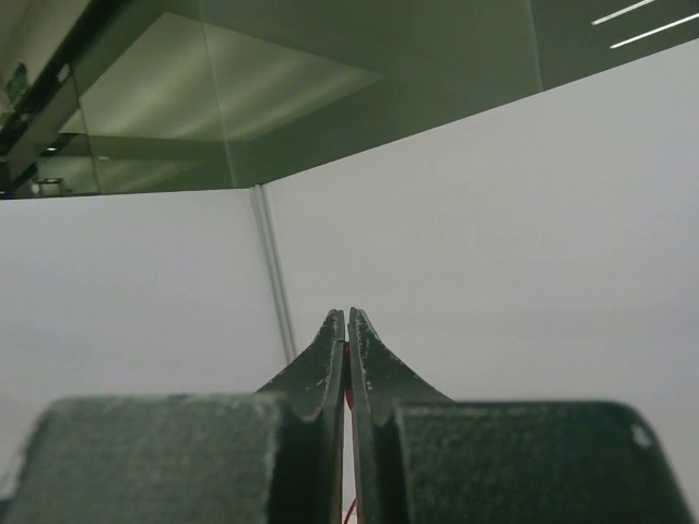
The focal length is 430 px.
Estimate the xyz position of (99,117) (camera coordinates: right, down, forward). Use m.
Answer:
(-1.819, -1.091, 3.060)

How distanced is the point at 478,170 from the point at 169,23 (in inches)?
94.25

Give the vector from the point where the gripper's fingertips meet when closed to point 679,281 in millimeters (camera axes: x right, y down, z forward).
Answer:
(486, 2, 472)

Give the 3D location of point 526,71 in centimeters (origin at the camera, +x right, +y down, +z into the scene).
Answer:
(44.1, -49.2, 105.9)

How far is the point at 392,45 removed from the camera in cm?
143.8

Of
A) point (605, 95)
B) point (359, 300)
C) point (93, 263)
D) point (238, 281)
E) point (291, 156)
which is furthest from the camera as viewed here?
point (291, 156)

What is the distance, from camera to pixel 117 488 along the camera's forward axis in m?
0.030

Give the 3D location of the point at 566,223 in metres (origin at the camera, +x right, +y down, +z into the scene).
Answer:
(0.358, -0.074, 0.705)

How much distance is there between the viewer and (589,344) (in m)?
0.714

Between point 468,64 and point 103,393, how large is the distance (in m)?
1.222

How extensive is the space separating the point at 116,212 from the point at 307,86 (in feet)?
3.839

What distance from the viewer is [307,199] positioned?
1.069 metres

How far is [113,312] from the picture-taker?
0.857 meters

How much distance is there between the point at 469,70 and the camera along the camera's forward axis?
1203 millimetres

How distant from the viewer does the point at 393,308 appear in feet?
3.145

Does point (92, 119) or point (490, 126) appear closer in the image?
point (490, 126)

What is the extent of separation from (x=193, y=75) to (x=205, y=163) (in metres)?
0.480

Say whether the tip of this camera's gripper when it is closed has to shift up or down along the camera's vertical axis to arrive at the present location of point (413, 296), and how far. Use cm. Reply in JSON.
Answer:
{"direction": "down", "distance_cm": 4.4}

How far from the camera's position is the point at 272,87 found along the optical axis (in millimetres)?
1962

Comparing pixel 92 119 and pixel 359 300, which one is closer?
pixel 359 300

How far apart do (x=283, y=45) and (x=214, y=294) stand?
4.351 feet

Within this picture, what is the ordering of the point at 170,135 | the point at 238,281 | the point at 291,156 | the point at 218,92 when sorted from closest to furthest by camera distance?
the point at 238,281 < the point at 291,156 < the point at 218,92 < the point at 170,135

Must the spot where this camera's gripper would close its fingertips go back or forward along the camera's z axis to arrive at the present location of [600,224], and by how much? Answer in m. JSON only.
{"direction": "forward", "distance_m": 0.525}

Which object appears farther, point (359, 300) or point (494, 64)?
point (494, 64)

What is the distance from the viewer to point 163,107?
2.594 meters

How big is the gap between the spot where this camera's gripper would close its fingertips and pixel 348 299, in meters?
0.890

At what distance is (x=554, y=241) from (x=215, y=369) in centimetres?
78.8
